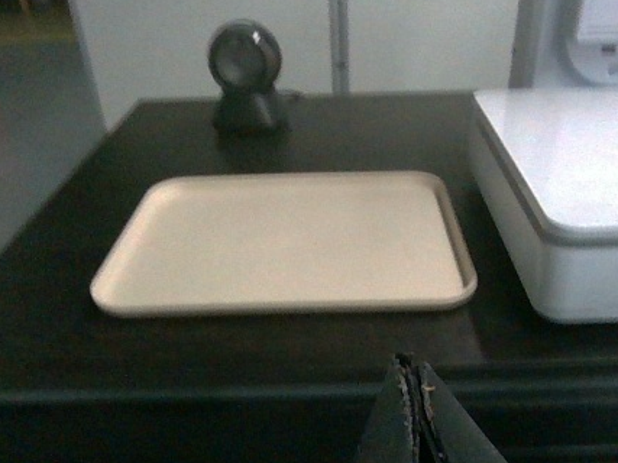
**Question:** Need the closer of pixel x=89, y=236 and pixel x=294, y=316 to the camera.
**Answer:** pixel x=294, y=316

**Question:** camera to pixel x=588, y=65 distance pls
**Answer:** around 24.7 inches

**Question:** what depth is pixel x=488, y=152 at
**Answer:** around 20.4 inches

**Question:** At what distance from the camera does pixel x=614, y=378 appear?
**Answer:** around 14.4 inches

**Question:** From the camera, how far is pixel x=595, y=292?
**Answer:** around 14.4 inches

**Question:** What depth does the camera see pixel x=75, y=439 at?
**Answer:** around 16.3 inches

